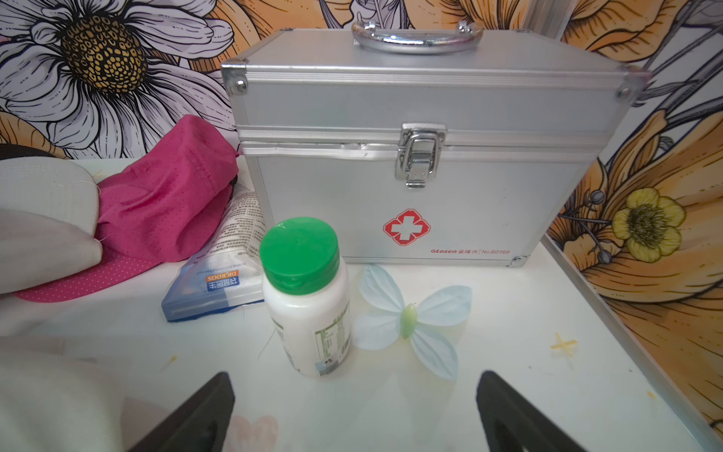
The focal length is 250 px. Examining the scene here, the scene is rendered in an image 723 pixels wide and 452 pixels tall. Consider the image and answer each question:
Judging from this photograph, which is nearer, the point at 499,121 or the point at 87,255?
the point at 499,121

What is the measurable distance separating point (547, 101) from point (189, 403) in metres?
0.231

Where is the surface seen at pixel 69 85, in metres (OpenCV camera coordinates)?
(-0.389, -0.192, 0.344)

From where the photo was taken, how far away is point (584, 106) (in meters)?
0.163

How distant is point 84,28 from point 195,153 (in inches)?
9.73

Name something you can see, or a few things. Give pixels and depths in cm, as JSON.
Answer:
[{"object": "green-lidded bottle", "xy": [309, 309], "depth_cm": 12.8}, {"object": "silver first-aid case", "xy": [430, 187], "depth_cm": 20.2}]

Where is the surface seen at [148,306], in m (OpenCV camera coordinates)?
(-0.182, 0.057, 0.222)

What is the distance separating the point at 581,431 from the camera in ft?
0.531

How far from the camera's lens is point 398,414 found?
0.548 ft

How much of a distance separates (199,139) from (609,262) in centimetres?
45.4

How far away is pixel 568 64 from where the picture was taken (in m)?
0.160

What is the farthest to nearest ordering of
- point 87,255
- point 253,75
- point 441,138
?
point 87,255 → point 441,138 → point 253,75

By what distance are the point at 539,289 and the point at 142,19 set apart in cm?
53.0

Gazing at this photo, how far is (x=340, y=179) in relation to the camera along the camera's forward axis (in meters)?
0.199

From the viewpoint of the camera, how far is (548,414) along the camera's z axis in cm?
16.8

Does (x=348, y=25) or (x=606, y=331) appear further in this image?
(x=348, y=25)

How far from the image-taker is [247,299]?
0.715 ft

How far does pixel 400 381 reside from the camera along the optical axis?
181mm
